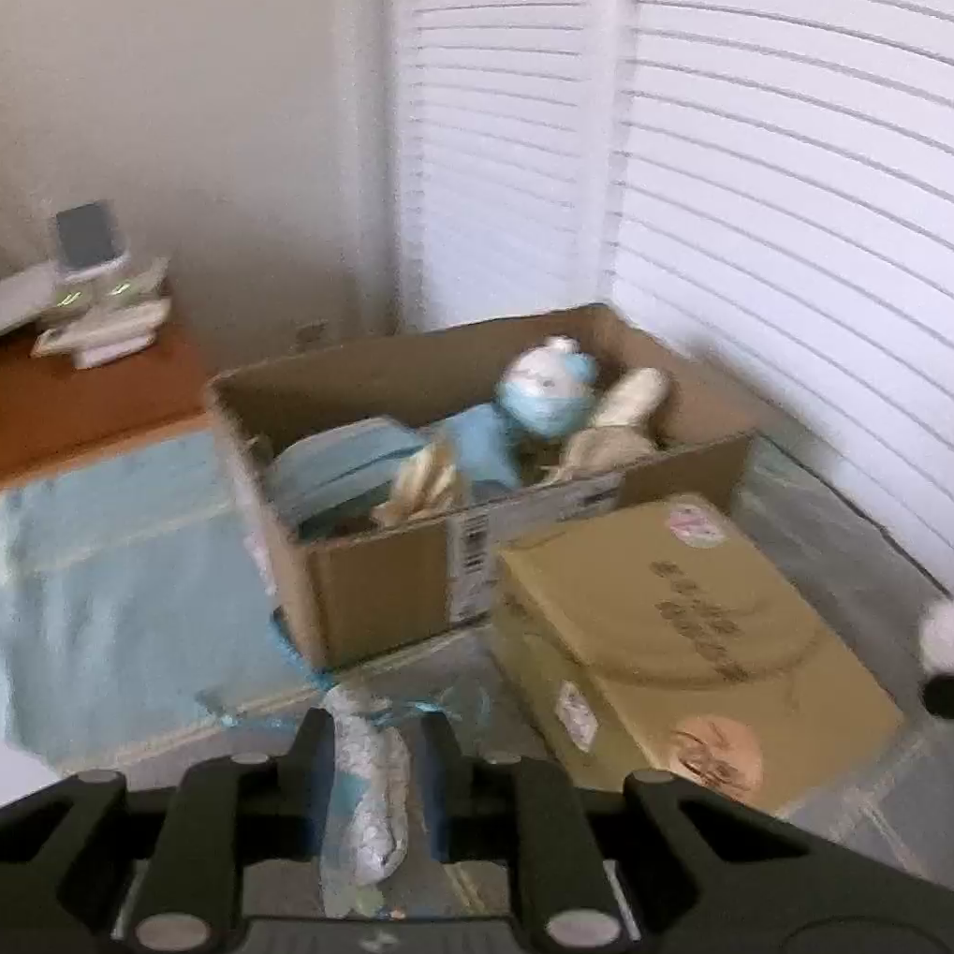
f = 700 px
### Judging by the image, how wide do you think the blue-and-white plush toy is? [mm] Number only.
47

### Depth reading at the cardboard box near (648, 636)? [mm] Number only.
207

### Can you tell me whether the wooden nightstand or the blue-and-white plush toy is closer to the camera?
blue-and-white plush toy

